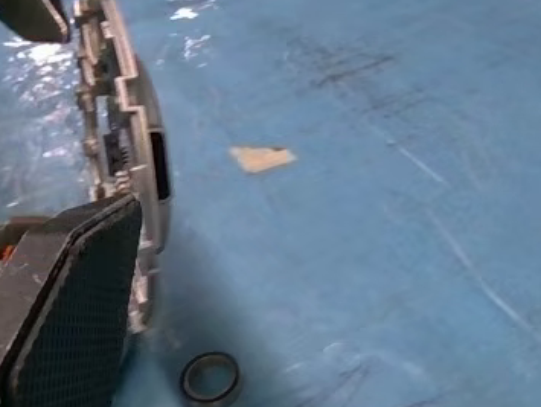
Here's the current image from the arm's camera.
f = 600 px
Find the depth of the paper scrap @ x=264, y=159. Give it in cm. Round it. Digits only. 29
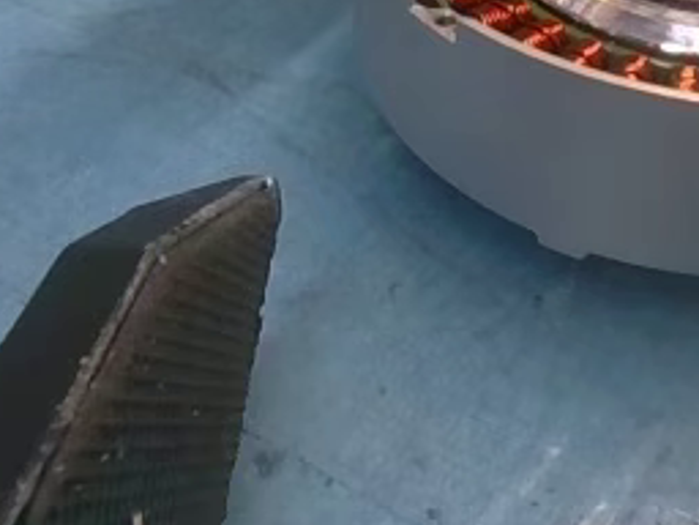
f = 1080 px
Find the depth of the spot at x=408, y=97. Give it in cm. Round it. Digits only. 12
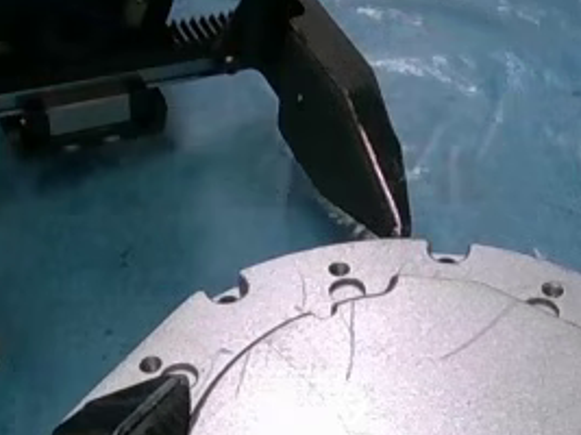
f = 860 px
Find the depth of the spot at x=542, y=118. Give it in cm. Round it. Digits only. 24
